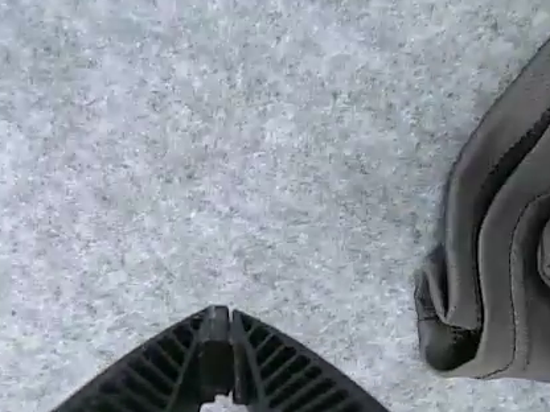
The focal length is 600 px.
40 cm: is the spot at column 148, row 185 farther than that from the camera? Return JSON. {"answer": false}
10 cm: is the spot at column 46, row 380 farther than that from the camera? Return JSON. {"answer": true}
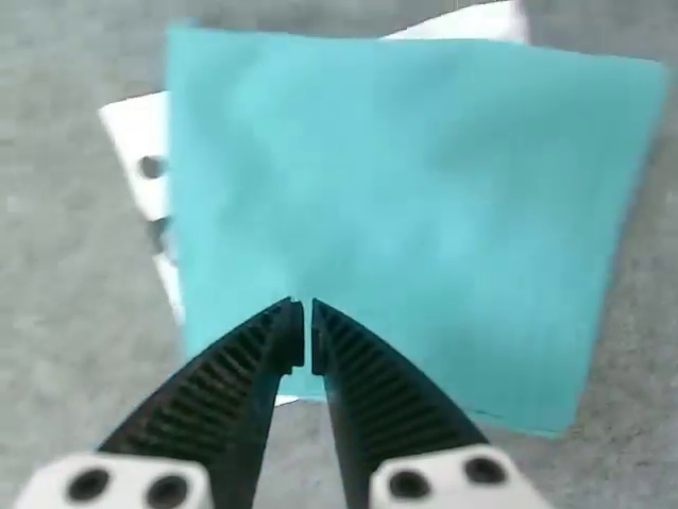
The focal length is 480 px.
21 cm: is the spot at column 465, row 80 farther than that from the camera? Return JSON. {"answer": false}
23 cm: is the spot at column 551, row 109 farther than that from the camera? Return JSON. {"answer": false}
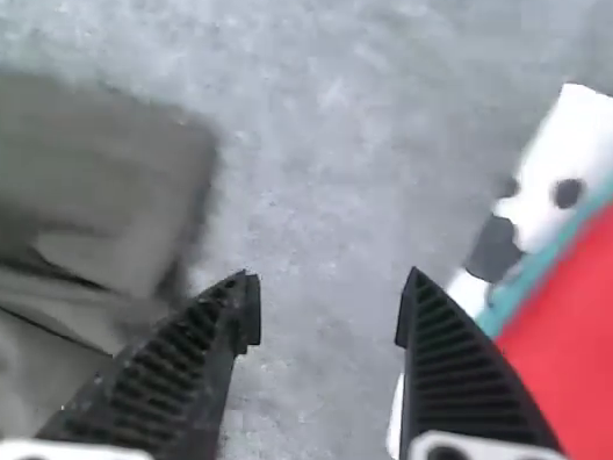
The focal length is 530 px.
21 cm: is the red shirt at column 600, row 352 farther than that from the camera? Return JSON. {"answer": false}
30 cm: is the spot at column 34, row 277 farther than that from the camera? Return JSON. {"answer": false}
